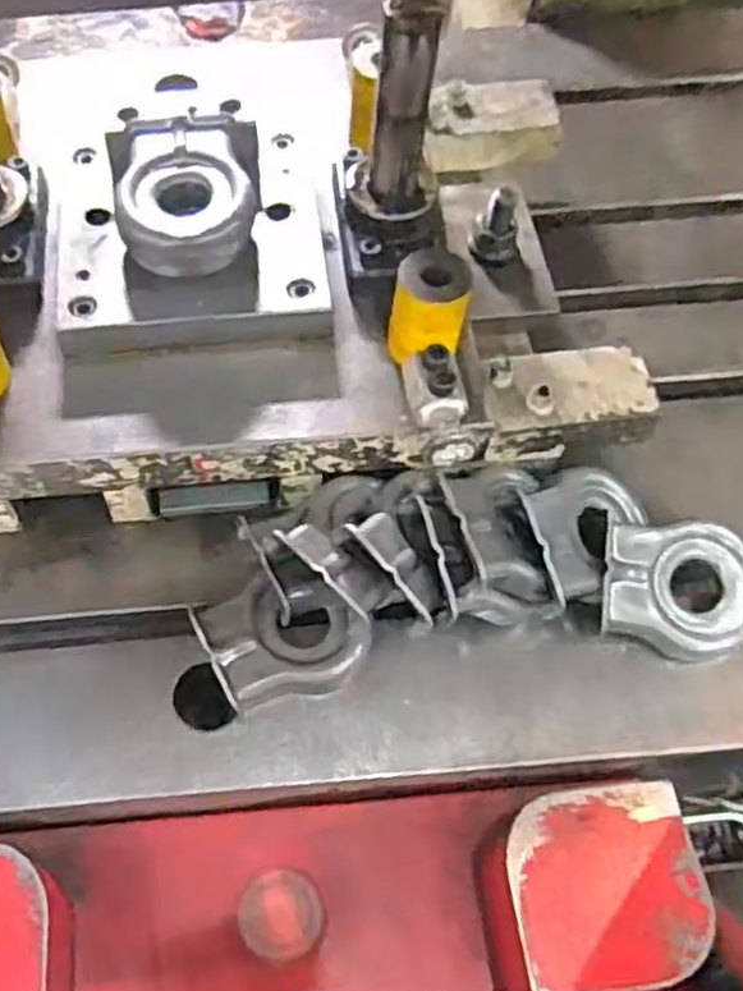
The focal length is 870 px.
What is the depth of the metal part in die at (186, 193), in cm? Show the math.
Endpoints: (186, 127), (186, 280)
Physical size ≈ 11.5 cm
Apparent size = 280 − 127 = 153 px
Depth = focal length × physical size / apparent size = 870 × 11.5 / 153 = 65.4 cm
